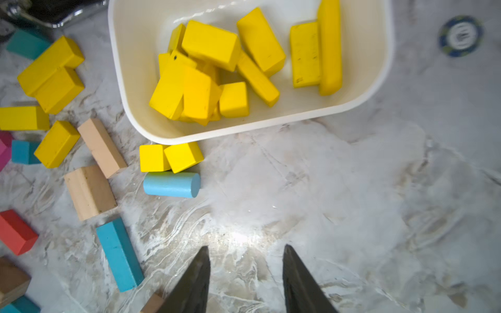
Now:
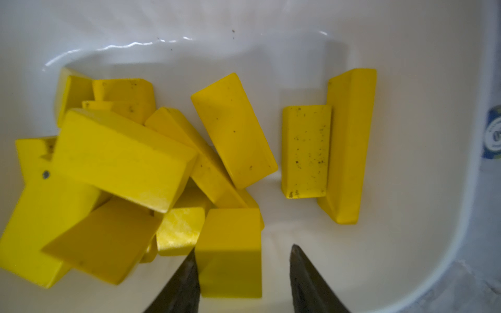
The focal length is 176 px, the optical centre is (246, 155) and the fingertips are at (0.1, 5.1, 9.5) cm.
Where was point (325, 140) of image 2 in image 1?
[316, 43]
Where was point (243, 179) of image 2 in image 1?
[265, 64]
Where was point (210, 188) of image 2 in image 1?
[247, 70]
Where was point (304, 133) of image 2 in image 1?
[302, 41]
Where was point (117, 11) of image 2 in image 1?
out of view
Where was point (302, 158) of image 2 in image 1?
[302, 56]
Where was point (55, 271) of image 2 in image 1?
[176, 105]
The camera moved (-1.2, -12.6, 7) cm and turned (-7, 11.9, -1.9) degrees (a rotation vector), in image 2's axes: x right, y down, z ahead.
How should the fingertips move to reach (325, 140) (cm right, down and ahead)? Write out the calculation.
Match in image 1: (316, 43)
Lens distortion: small, but non-square pixels can throw off triangulation
Estimated depth ≈ 11.8 cm
Right of the camera = (x - centre x) · depth / focal length = (325 - 246) · 11.8 / 176 = 5.3 cm
Down from the camera = (y - centre y) · depth / focal length = (140 - 155) · 11.8 / 176 = -1.0 cm
Offset = (right, down, depth) - fingertips = (5.3, -1.0, 11.8) - (0.1, 5.1, 9.5) = (5.2, -6.1, 2.3) cm
If I closed now, would that point be between the fingertips? no
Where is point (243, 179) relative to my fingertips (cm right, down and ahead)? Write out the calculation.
Match in image 1: (265, 64)
Lens distortion: small, but non-square pixels can throw off triangulation
Estimated depth ≈ 10.5 cm
Right of the camera = (x - centre x) · depth / focal length = (243 - 246) · 10.5 / 176 = -0.2 cm
Down from the camera = (y - centre y) · depth / focal length = (179 - 155) · 10.5 / 176 = 1.4 cm
Offset = (right, down, depth) - fingertips = (-0.2, 1.4, 10.5) - (0.1, 5.1, 9.5) = (-0.3, -3.7, 1.0) cm
If I closed now, would that point be between the fingertips? no
